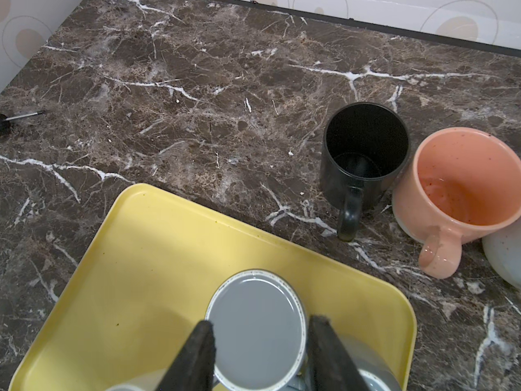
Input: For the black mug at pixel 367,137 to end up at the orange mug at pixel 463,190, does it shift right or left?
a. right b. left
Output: a
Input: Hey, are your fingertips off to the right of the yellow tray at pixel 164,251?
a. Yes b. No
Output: a
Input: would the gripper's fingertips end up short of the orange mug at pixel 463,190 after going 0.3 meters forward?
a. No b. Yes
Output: a
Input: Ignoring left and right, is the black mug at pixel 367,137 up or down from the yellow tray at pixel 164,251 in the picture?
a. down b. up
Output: b
